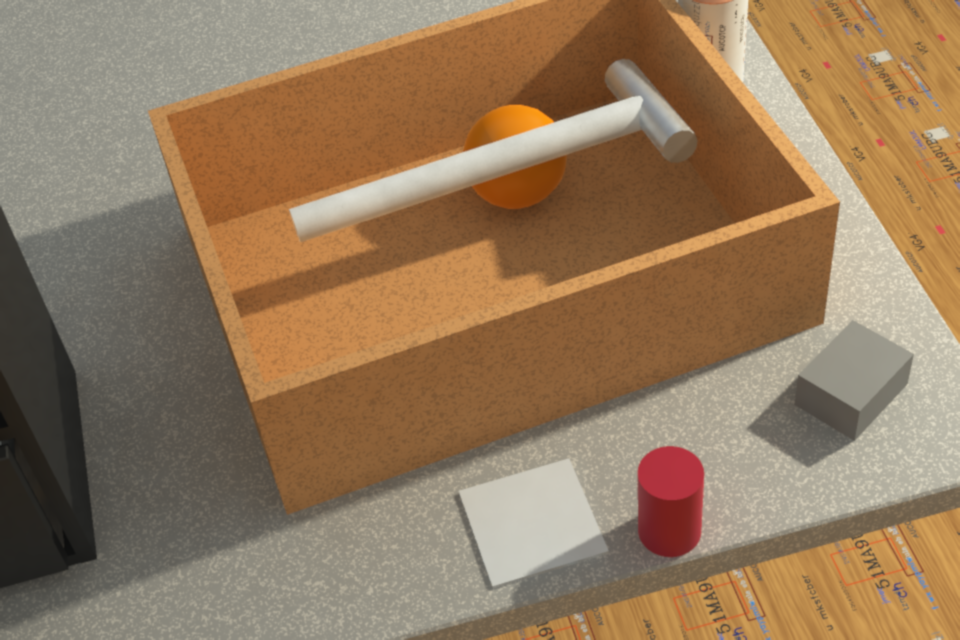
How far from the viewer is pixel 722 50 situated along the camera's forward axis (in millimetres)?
1126

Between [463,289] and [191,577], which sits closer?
[191,577]

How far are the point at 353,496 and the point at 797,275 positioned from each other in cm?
33.4

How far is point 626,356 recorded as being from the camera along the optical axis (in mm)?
991

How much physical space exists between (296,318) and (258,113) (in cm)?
15.7

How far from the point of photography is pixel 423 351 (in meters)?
0.912

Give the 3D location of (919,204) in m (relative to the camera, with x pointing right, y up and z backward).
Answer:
(0.642, 0.169, -2.151)

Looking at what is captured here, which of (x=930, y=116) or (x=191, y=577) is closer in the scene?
(x=191, y=577)

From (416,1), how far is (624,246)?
1.217ft

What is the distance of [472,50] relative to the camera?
1137 mm

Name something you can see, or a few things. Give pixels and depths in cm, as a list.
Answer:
- block (853, 379): 97.2 cm
- tile (532, 523): 95.3 cm

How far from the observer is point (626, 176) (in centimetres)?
116.2

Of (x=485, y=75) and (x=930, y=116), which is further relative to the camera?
(x=930, y=116)

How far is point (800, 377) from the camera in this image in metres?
0.978

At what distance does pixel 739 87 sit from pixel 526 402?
274 mm

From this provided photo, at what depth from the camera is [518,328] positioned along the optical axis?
930mm

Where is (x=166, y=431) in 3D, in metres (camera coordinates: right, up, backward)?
(-0.220, -0.078, -1.033)

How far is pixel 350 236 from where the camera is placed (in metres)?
1.143
